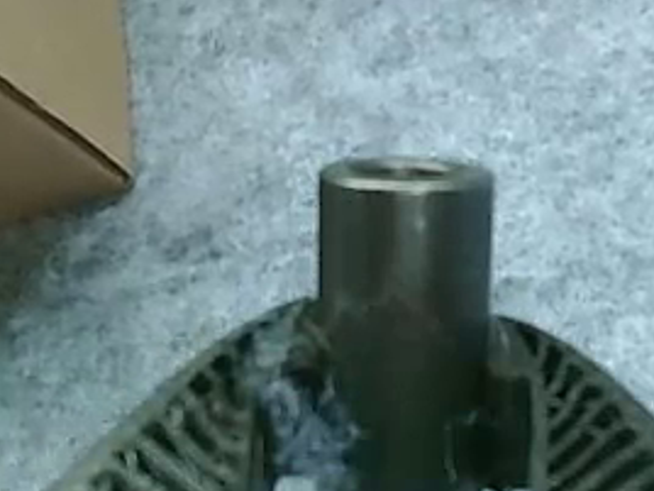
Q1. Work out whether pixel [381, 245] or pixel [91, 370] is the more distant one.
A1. My answer is pixel [91, 370].

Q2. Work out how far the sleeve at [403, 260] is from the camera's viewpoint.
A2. I'd estimate 4.2in.

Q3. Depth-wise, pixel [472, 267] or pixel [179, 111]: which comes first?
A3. It's pixel [472, 267].

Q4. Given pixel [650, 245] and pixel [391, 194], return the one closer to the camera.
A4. Looks like pixel [391, 194].

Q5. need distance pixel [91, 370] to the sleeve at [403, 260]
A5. Just about 4.6in.

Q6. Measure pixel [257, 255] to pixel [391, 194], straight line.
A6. Estimated: 4.0in.

